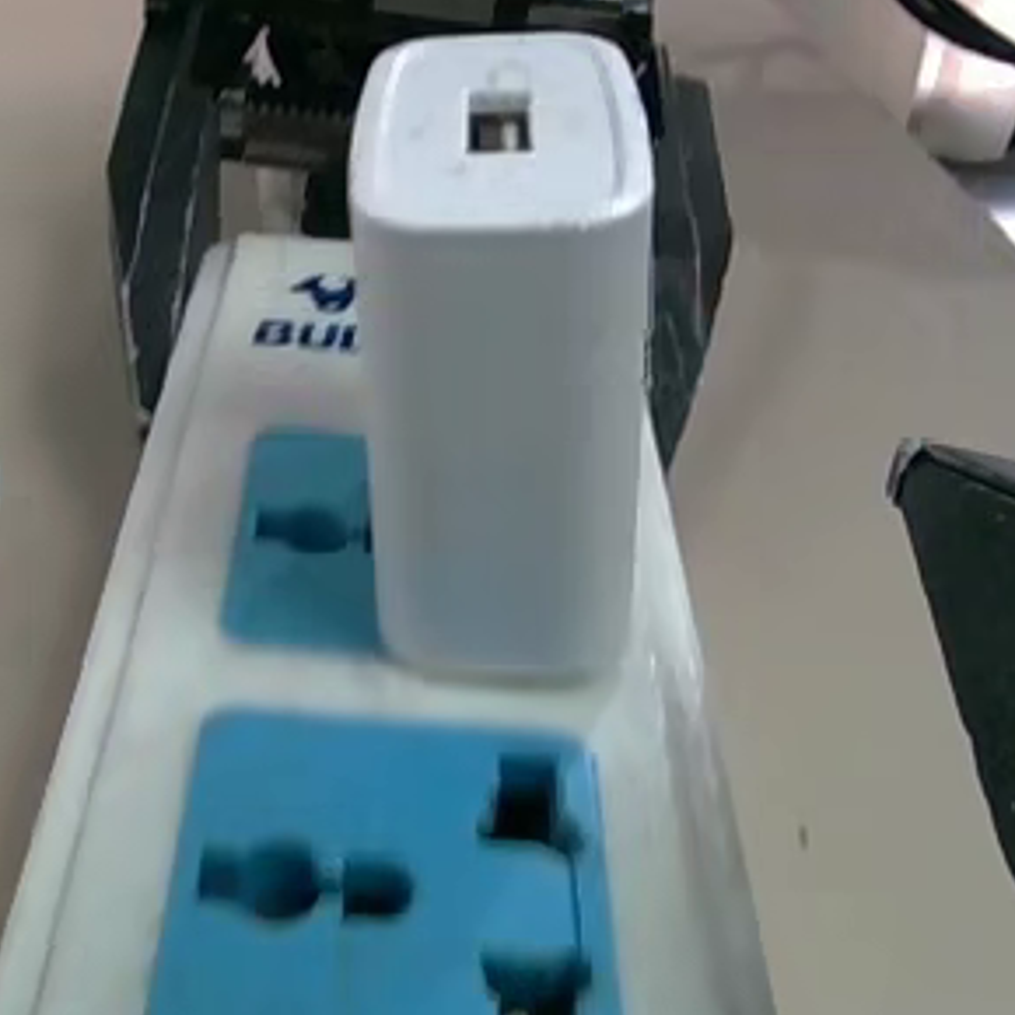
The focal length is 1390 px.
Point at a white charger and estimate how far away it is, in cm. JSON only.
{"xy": [502, 155], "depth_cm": 10.9}
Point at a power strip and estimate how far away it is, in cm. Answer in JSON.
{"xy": [376, 936], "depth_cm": 10.5}
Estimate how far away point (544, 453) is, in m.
0.112
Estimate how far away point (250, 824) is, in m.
0.114
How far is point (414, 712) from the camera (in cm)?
12.4
